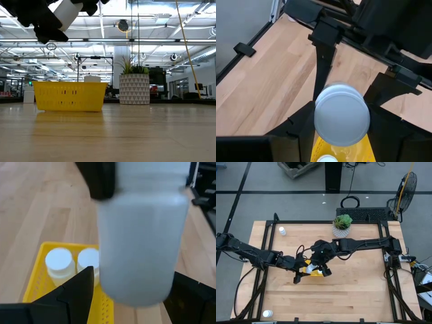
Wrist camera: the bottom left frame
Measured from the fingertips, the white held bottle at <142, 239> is 59 millimeters away.
